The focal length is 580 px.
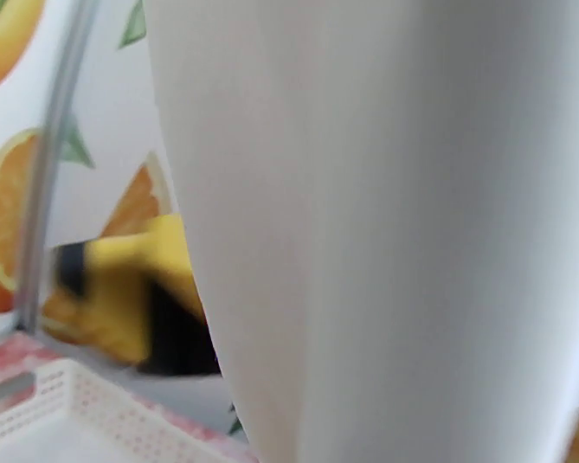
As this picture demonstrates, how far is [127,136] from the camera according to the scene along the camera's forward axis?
790 millimetres

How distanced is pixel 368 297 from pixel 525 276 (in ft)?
0.039

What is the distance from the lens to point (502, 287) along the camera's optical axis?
0.039m

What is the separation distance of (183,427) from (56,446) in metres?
0.192

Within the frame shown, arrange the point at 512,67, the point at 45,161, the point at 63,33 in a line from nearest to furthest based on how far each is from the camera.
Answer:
1. the point at 512,67
2. the point at 63,33
3. the point at 45,161

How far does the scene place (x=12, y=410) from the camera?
0.598 metres

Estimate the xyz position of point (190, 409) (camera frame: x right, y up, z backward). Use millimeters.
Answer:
(-153, -264, -842)

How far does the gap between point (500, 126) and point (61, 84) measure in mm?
842

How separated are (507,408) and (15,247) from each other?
2.961ft

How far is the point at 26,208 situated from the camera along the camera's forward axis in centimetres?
82.6

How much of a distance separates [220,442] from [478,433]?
0.768 meters

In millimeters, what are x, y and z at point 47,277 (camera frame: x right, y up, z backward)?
(-394, -71, -880)

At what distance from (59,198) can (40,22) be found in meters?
0.272

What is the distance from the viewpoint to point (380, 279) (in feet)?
0.140

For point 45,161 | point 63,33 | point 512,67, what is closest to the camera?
point 512,67

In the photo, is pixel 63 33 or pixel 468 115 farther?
pixel 63 33

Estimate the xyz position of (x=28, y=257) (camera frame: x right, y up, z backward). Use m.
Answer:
(-0.413, -0.038, -0.847)

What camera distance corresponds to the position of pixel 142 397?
79.7 cm

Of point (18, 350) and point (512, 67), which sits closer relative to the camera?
point (512, 67)

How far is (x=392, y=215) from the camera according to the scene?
0.042 metres

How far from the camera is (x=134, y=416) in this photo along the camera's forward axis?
644 mm

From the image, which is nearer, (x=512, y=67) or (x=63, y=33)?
(x=512, y=67)

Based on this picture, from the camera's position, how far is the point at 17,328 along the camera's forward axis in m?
0.880
